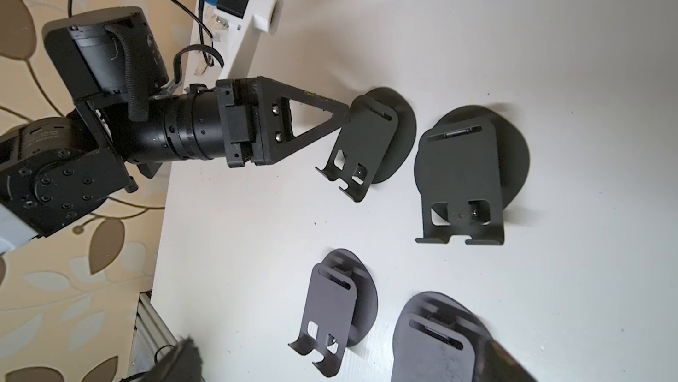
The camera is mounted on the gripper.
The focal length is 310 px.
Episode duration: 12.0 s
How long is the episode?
12.0 s
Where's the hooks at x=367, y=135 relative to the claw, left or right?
Going by the photo, right.
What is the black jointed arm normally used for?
gripping and moving objects
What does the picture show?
A black robot arm reaches over a white table holding four dark stands with round bases, beside leaf-patterned wallpaper.
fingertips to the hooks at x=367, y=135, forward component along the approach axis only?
Estimated 220 mm.
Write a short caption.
A robot arm working among dark stands on a white table.
